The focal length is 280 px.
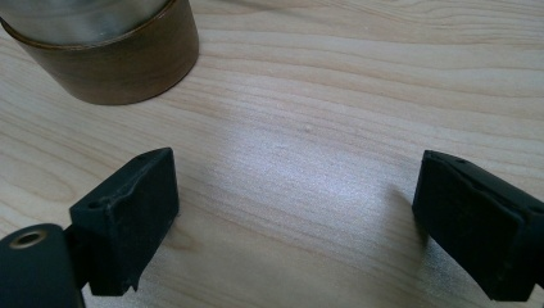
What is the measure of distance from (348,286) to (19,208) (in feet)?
0.386

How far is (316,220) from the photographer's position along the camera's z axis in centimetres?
9.8

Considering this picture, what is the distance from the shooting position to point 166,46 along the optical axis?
0.351 ft

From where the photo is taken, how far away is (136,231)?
0.219 ft

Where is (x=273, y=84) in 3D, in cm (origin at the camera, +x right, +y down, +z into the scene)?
(0.1, -3.2, 12.5)

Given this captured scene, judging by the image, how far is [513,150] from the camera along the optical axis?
0.111 metres

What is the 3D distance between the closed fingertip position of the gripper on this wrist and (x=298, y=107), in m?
0.030

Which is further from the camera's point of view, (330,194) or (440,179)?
(330,194)

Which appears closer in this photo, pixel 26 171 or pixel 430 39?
pixel 26 171

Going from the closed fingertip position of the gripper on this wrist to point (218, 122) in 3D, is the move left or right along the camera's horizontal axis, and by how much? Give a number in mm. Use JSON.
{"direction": "left", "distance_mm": 31}

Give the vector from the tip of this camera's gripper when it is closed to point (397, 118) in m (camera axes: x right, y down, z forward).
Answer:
(0.044, -0.024, 0.005)

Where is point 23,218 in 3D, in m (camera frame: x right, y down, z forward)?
(-0.087, 0.023, 0.098)

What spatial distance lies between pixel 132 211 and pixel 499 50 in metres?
0.173

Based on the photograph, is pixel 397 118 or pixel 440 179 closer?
pixel 440 179

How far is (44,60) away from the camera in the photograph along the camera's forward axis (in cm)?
9.9

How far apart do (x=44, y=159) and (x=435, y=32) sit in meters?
0.186

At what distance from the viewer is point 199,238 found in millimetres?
95

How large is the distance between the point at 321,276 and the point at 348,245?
1.4cm

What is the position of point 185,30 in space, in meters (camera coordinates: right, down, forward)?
(-0.035, -0.051, 0.113)

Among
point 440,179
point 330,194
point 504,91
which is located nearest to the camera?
point 440,179

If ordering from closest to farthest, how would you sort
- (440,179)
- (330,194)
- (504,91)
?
(440,179) → (330,194) → (504,91)

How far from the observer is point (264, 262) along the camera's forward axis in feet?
0.301

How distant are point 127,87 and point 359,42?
0.108 metres

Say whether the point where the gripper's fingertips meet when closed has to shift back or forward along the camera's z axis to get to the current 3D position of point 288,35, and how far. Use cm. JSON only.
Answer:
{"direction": "forward", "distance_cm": 2.6}

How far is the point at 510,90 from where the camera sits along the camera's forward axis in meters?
0.124

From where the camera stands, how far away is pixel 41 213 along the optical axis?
9.9 cm

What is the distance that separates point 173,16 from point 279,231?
87 mm
